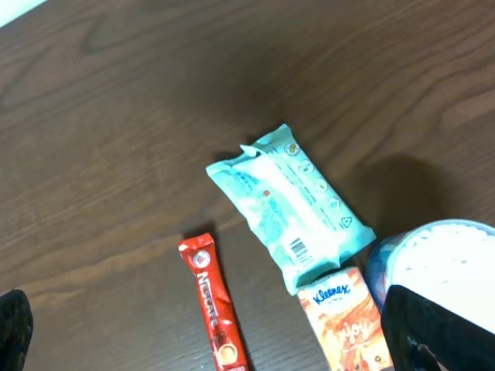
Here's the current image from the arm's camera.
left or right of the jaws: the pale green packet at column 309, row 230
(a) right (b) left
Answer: a
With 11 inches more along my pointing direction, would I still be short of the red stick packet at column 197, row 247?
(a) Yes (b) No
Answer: b
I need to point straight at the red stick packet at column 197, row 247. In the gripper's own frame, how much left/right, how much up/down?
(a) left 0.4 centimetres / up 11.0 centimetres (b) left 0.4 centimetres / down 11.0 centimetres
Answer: b
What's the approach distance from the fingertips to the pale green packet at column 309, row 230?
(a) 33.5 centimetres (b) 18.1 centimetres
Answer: b
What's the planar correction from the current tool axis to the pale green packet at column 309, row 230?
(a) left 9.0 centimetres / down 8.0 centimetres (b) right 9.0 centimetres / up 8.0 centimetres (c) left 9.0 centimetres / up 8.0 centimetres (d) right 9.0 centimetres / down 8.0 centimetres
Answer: d
